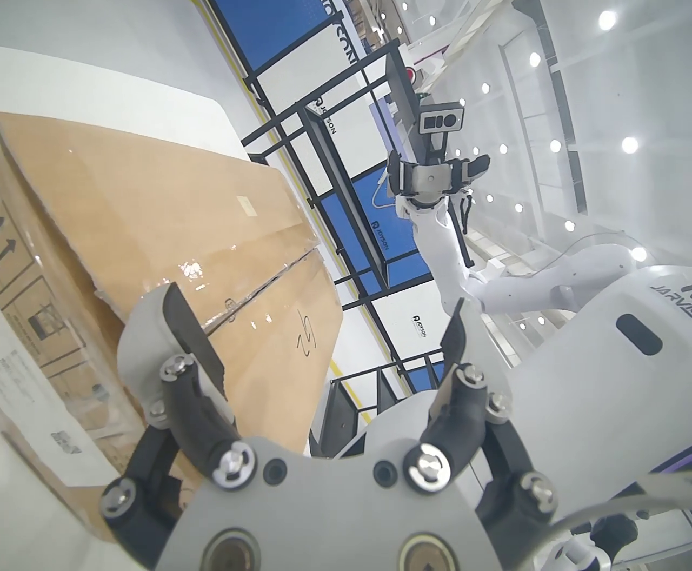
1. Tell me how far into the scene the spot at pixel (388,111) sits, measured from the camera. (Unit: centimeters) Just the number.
261.5
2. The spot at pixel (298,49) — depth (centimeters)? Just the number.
241.5
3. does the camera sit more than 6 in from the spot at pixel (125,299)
Nope
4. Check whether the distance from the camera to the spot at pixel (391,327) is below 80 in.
Nope
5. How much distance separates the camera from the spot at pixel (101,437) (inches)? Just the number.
4.7
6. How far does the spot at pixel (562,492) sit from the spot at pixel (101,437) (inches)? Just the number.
18.4
